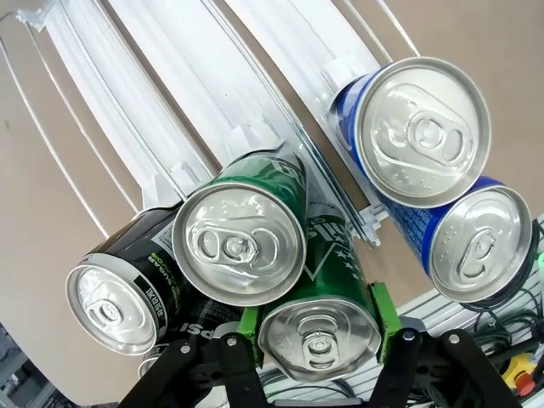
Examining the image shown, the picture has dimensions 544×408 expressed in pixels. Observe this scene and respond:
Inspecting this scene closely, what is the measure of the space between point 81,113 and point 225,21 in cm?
16.2

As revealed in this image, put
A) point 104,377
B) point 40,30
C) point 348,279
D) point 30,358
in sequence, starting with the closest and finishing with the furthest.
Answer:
point 348,279
point 40,30
point 104,377
point 30,358

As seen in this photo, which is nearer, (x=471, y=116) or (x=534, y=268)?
(x=471, y=116)

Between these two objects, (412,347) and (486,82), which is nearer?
(412,347)

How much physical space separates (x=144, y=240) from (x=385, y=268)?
0.679ft

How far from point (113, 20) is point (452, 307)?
1.931ft

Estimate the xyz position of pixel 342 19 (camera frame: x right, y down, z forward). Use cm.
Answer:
(5.2, -13.9, 19.4)

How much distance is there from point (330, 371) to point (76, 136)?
0.291 m

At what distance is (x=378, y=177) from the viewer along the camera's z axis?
97mm

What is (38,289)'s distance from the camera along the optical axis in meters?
0.333

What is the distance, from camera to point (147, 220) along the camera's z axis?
0.560 feet

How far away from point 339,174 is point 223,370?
17.9cm

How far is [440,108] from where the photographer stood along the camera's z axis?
8.8 cm

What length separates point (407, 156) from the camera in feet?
0.307

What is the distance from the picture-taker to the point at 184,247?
0.118 m

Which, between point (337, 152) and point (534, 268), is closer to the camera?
point (337, 152)

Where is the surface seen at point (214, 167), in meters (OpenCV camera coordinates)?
(-0.046, -0.032, 0.242)

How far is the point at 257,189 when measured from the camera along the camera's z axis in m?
0.107

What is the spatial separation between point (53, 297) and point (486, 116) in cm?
47.0

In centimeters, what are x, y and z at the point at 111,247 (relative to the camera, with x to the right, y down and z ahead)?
(-7.8, 2.0, 13.5)

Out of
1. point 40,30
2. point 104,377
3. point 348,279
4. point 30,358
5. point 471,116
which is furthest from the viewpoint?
point 30,358

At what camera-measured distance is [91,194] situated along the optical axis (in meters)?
0.273

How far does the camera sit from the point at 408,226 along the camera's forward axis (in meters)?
0.127
